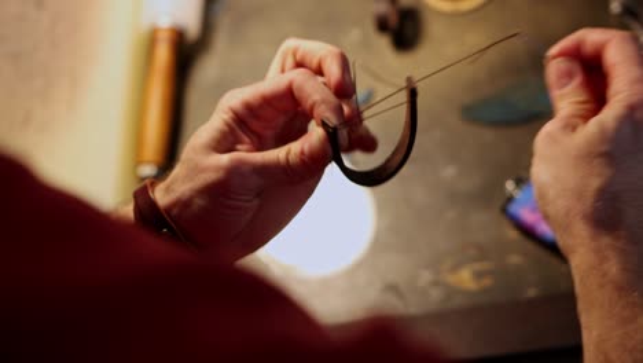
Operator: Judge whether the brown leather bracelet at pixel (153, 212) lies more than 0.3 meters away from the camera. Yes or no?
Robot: yes
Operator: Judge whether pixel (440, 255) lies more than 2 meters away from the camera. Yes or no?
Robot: no
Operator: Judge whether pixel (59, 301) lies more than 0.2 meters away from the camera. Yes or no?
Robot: yes
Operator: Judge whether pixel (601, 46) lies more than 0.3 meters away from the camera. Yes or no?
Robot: yes
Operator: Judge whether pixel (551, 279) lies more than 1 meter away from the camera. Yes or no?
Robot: no
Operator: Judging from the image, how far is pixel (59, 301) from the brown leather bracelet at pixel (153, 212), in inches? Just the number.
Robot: 10.2
